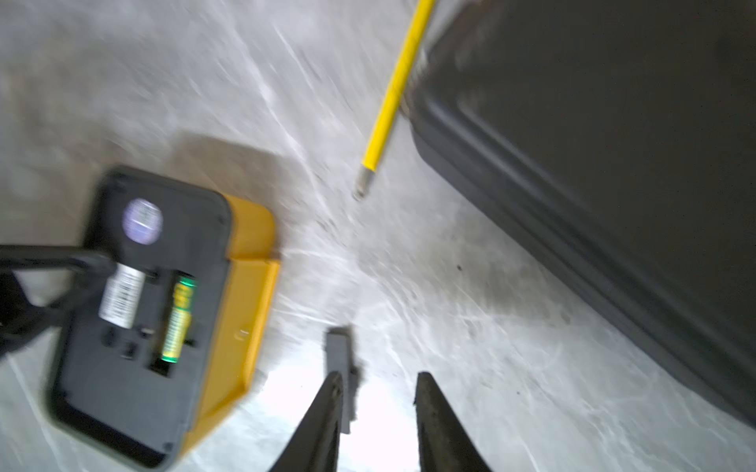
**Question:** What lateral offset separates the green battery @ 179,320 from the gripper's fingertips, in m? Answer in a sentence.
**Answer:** The horizontal offset in the image from the tool tip to the green battery @ 179,320 is 0.112 m to the left.

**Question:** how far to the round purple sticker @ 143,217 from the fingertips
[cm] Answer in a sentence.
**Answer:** From the fingertips, the distance to the round purple sticker @ 143,217 comes to 16.2 cm.

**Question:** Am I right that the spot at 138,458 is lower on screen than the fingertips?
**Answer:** Yes.

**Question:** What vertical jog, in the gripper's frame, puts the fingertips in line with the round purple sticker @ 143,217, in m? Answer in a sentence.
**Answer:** In gripper coordinates, the vertical correction needed to align with the round purple sticker @ 143,217 is 0.027 m up.

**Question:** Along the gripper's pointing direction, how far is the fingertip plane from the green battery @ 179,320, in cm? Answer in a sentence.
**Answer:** Counting only the direction the gripper points, the green battery @ 179,320 is ahead of the jaw tips by 5.0 cm.

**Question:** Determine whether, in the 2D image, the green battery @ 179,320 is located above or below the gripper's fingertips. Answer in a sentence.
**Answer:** In the 2D image, the green battery @ 179,320 is above the gripper's fingertips.

